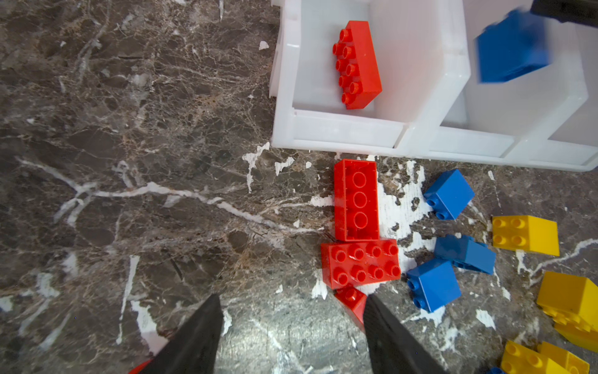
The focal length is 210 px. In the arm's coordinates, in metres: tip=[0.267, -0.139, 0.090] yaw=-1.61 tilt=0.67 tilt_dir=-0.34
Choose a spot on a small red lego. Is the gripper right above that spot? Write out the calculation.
Small red lego: pixel (353, 302)
Spot straight below the gripper: (266, 270)
Error right in the picture: about 0.063 m
Error up in the picture: about -0.020 m
Picture right, in the arm's axes = (cos(yaw), sin(yaw)) = (cos(-1.61), sin(-1.61)) = (-0.039, -0.999)
Picture up, in the arm's axes = (-sin(yaw), cos(yaw)) = (0.999, -0.039)
Move = error right * picture right + error up * picture up = 0.063 * (-0.039, -0.999) + (-0.020) * (0.999, -0.039) = (-0.022, -0.062) m
Goal = tip + move = (0.267, -0.139) + (-0.022, -0.062) = (0.245, -0.201) m
Length of the move = sqrt((-0.022)^2 + (-0.062)^2) = 0.066 m
Lined up (within 0.02 m)? 0.066 >= 0.02, so no
